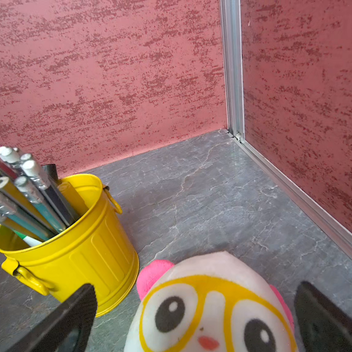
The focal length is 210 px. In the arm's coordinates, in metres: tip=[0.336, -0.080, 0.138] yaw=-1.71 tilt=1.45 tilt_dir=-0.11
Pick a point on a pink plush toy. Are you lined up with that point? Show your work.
Pink plush toy: pixel (213, 317)
Where the gripper would land if lowered straight down: (205, 339)
Error right in the picture ≈ 0.006 m
Error up in the picture ≈ 0.011 m
Picture right, in the arm's axes = (cos(yaw), sin(yaw)) = (cos(-1.71), sin(-1.71)) = (-0.139, -0.990)
Picture up, in the arm's axes = (-sin(yaw), cos(yaw)) = (0.990, -0.139)
Move = error right × picture right + error up × picture up = 0.006 × (-0.139, -0.990) + 0.011 × (0.990, -0.139) = (0.010, -0.007) m
New position = tip + move = (0.336, -0.080) + (0.010, -0.007) = (0.346, -0.087) m
Distance to move = √(0.010² + (-0.007)²) = 0.012 m
Lined up (within 0.02 m)? 0.012 < 0.02, so yes
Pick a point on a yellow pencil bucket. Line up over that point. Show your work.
Yellow pencil bucket: pixel (80, 253)
Where the gripper would land if lowered straight down: (205, 339)
Error right in the picture ≈ -0.104 m
Error up in the picture ≈ 0.064 m
Picture right, in the arm's axes = (cos(yaw), sin(yaw)) = (cos(-1.71), sin(-1.71)) = (-0.139, -0.990)
Picture up, in the arm's axes = (-sin(yaw), cos(yaw)) = (0.990, -0.139)
Move = error right × picture right + error up × picture up = -0.104 × (-0.139, -0.990) + 0.064 × (0.990, -0.139) = (0.078, 0.094) m
New position = tip + move = (0.336, -0.080) + (0.078, 0.094) = (0.414, 0.014) m
Distance to move = √(0.078² + 0.094²) = 0.122 m
Lined up to begin with (within 0.02 m)? 0.122 ≥ 0.02, so no
